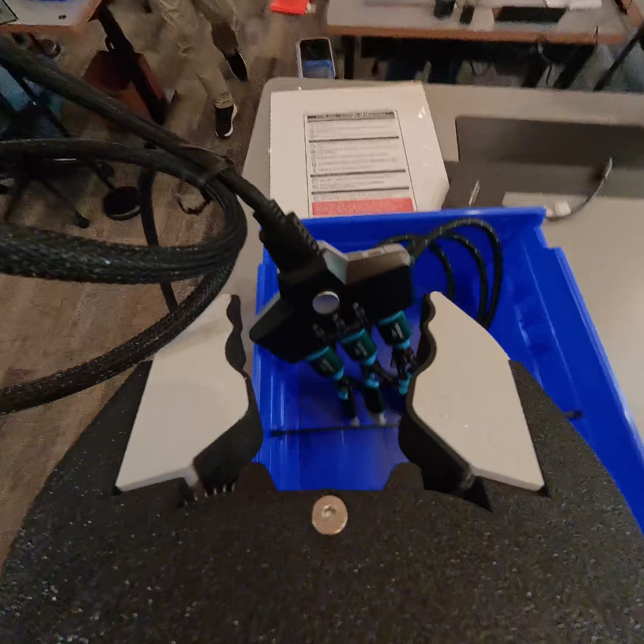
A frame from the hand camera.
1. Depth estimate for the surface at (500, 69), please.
Estimated at 185.8 cm.
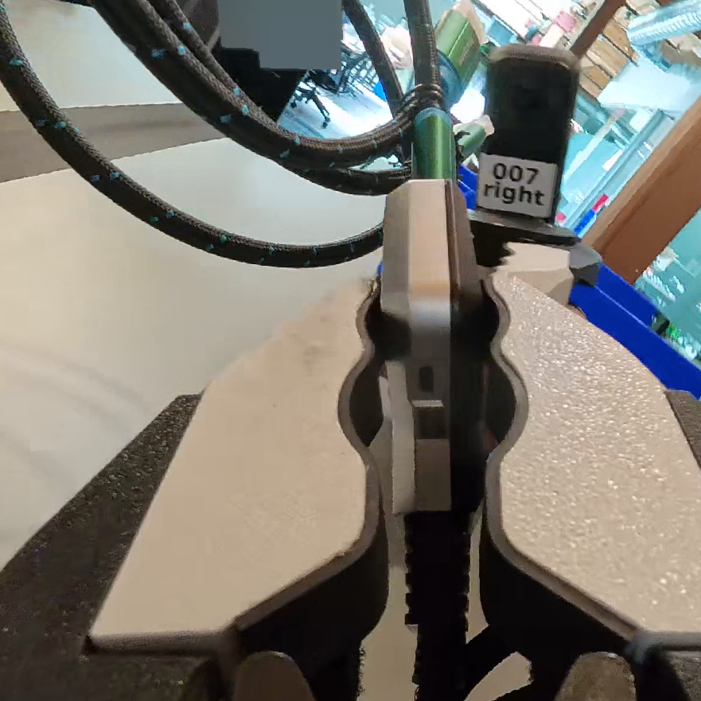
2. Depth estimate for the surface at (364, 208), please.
Estimated at 66.7 cm.
